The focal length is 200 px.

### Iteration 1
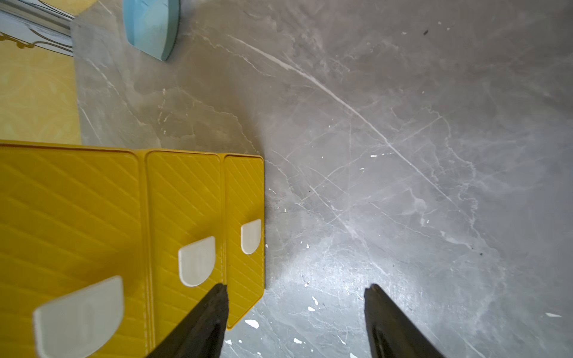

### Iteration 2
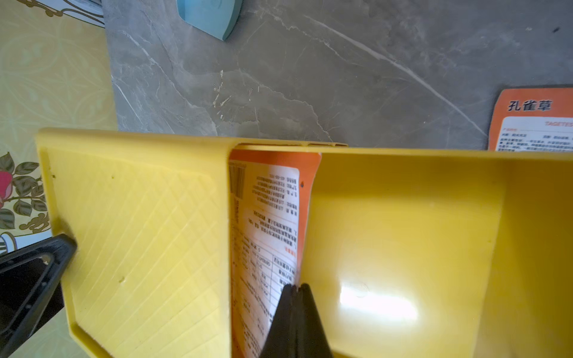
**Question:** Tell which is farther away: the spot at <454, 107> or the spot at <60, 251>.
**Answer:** spot at <454, 107>

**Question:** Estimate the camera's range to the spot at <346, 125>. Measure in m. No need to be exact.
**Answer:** 0.27

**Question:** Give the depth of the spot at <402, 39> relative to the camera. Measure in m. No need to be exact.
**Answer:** 0.23

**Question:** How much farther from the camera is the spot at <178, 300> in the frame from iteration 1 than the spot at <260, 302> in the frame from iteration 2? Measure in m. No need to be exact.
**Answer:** 0.06

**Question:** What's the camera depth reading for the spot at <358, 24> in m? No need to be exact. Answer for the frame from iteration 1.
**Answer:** 0.21

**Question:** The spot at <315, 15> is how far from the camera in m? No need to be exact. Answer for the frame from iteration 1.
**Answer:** 0.24

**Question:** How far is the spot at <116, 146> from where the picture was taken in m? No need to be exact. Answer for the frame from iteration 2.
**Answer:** 0.12

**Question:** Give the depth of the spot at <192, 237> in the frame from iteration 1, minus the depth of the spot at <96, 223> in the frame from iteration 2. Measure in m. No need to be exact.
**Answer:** 0.03

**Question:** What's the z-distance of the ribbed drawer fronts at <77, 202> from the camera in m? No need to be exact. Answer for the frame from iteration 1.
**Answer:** 0.12

